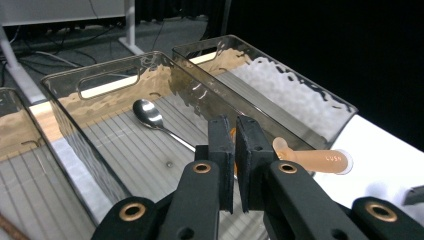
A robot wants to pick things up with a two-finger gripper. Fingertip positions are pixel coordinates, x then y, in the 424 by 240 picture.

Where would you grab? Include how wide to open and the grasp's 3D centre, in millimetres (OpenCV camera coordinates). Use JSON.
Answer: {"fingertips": [[129, 127], [160, 107]], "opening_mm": 59, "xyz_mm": [-95, -5, 311]}

